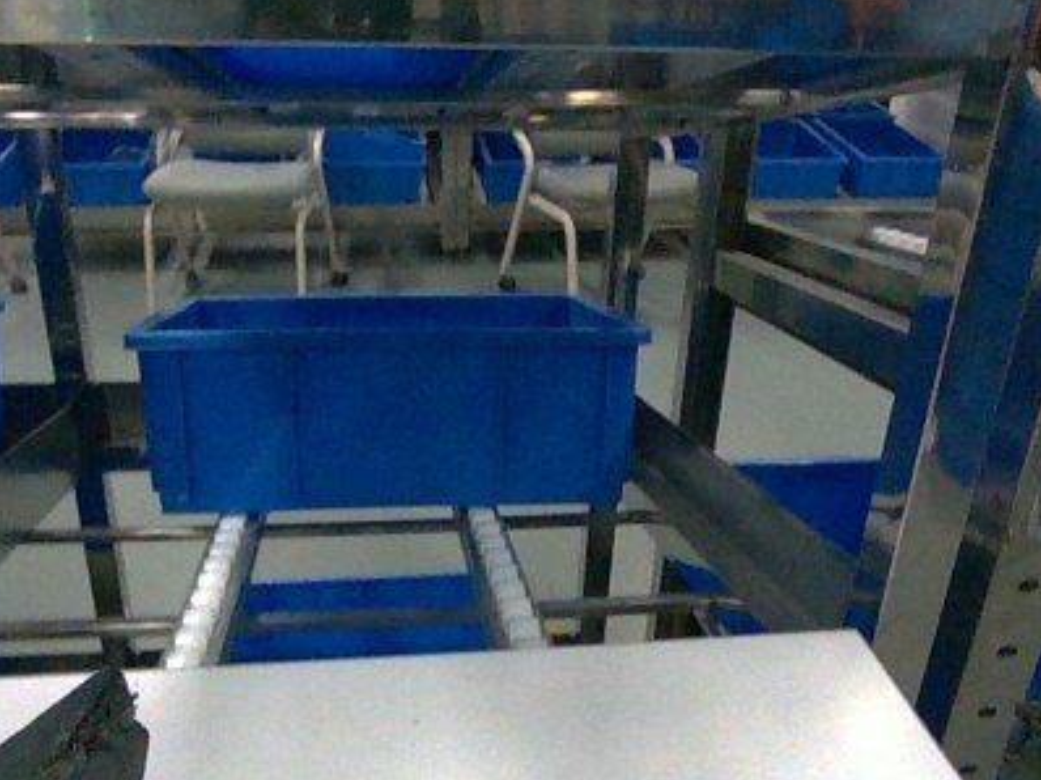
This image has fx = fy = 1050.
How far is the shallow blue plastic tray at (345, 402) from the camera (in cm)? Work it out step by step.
Physical size ≈ 44.5 cm
Opposite edges: (144, 407), (630, 396)
Size in pixels = √((630 − 144)² + (407 − 396)²) = 486 px
Depth = focal length × physical size ÷ size in pixels = 1050 × 44.5 ÷ 486 = 96.1 cm
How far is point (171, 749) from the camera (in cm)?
49.8
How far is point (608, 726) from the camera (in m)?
0.516
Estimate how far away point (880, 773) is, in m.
0.489
